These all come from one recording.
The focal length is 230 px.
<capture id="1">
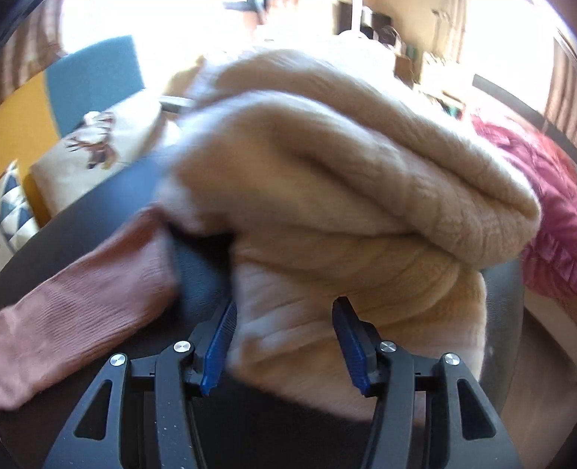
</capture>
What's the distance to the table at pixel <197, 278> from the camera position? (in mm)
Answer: ~183 millimeters
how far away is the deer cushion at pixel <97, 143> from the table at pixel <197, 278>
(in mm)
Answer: ~651 millimeters
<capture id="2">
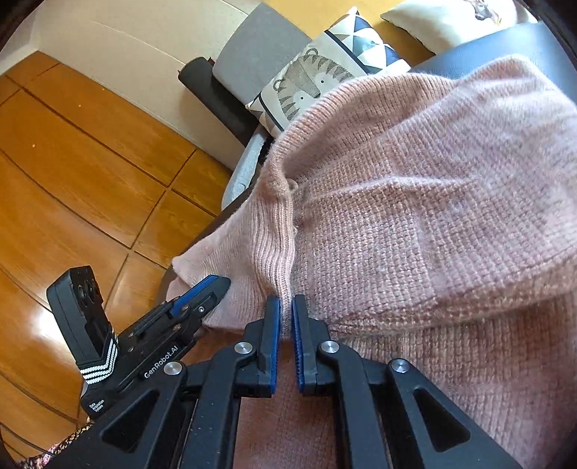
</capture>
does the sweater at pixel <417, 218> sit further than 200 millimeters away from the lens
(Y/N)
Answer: N
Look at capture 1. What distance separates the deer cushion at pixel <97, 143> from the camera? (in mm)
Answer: ~466 millimeters
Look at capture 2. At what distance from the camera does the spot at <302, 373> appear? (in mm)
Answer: ~69 millimeters
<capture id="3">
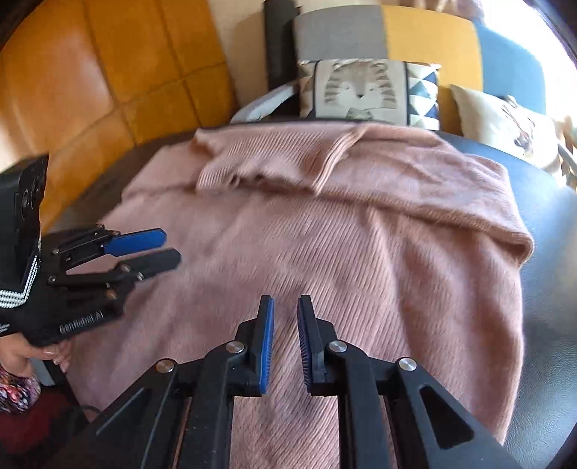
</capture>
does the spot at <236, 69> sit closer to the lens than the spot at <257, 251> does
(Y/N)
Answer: N
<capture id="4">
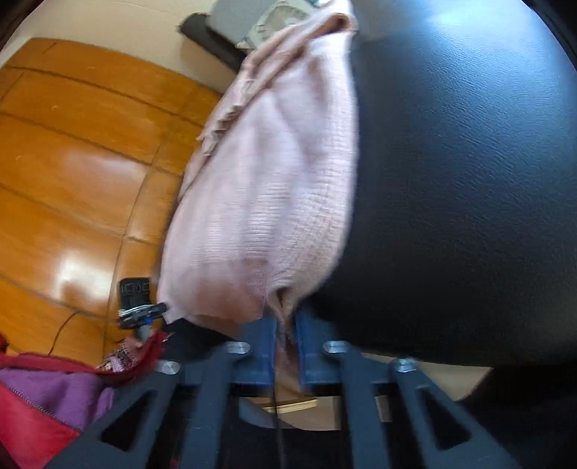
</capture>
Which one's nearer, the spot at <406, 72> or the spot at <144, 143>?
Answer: The spot at <406, 72>
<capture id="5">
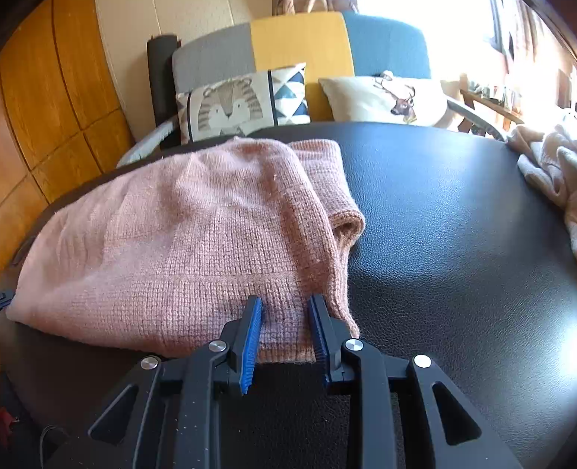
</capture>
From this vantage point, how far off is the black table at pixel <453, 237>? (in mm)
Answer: ~165 millimeters
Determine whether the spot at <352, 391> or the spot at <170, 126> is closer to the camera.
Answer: The spot at <352, 391>
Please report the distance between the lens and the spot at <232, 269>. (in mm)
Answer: ~123 millimeters
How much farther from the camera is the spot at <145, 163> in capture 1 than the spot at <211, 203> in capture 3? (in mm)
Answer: 70 millimeters
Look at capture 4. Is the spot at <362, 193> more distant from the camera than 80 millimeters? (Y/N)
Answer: Y
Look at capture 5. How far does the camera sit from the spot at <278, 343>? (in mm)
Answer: ~101 millimeters
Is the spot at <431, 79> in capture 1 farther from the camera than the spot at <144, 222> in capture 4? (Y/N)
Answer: Y
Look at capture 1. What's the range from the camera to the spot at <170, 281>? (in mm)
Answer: ~173 millimeters
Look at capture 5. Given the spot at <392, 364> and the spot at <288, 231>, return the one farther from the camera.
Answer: The spot at <288, 231>
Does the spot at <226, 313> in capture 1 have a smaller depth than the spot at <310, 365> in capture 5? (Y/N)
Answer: Y
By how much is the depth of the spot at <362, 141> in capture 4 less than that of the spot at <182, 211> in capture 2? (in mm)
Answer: 891 millimeters
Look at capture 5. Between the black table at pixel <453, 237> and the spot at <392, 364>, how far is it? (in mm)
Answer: ~151 millimeters
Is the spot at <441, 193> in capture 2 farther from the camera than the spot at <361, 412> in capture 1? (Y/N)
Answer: N
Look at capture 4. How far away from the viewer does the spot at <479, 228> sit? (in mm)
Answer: ~67 millimeters
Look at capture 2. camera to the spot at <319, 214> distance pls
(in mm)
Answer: ~137 millimeters
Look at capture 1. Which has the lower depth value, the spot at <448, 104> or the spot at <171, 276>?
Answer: The spot at <171, 276>
